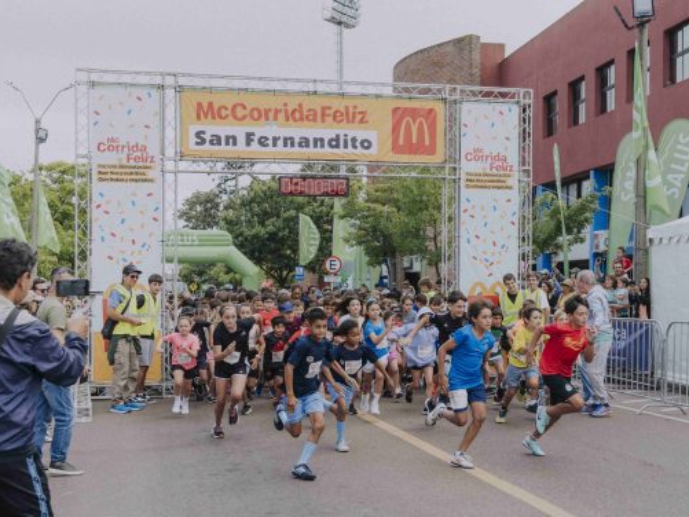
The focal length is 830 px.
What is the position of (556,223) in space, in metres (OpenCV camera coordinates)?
(6.66, -1.10, 26.49)

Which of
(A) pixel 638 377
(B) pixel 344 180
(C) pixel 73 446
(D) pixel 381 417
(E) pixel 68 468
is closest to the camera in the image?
(E) pixel 68 468

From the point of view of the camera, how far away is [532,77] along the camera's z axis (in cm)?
3660

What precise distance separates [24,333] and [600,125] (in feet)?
96.1

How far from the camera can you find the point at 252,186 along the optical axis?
2017 inches

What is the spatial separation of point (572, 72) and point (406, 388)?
23187 millimetres

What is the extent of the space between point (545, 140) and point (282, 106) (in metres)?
23.0

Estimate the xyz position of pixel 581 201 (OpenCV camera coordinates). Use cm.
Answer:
(729, -176, 2599)

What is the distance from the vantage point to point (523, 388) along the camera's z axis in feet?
39.6

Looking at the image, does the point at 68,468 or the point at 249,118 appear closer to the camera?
the point at 68,468

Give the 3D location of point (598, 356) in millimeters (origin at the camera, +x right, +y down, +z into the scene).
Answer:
(3473, 1344, 11517)

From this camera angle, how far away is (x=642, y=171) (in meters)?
15.5

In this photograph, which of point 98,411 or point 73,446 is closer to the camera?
point 73,446

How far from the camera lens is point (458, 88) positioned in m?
15.0

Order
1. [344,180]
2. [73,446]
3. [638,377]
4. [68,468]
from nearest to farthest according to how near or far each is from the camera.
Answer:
[68,468], [73,446], [638,377], [344,180]

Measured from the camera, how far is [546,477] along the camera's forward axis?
7.15 m

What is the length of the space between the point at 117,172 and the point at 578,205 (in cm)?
1658

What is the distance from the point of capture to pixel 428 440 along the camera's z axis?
9.06 m

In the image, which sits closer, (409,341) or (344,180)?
(409,341)

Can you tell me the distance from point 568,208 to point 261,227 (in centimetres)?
2611

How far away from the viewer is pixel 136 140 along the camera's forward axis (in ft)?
44.2

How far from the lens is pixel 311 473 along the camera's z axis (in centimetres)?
714

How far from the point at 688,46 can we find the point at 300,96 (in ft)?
52.1
